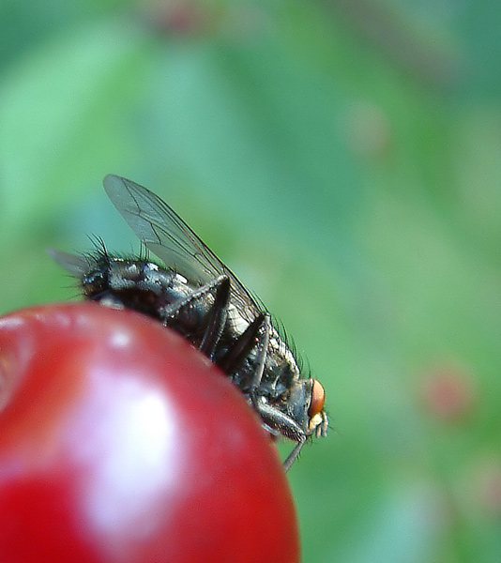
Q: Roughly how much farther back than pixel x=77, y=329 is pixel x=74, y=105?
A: About 3.5 cm
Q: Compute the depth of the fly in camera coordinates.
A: About 5.4 cm
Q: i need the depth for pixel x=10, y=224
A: About 7.5 cm
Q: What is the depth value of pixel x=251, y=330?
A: About 5.4 cm
